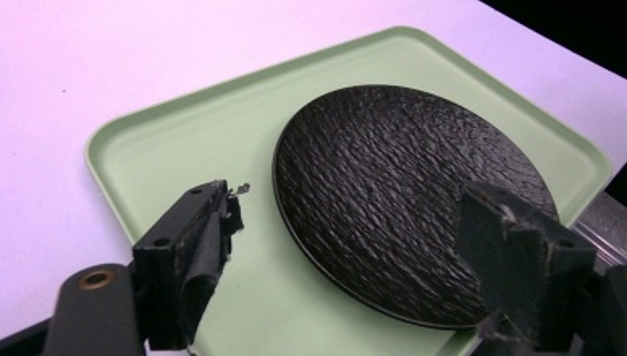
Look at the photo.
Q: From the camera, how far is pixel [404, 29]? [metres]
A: 0.413 metres
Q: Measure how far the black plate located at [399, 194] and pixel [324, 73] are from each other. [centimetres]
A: 15.7 centimetres
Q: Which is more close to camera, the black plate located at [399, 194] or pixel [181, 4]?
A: The black plate located at [399, 194]
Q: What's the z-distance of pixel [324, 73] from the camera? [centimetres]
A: 34.5 centimetres
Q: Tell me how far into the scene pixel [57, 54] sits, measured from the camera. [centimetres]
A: 30.1 centimetres
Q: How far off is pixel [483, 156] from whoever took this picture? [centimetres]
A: 29.1 centimetres
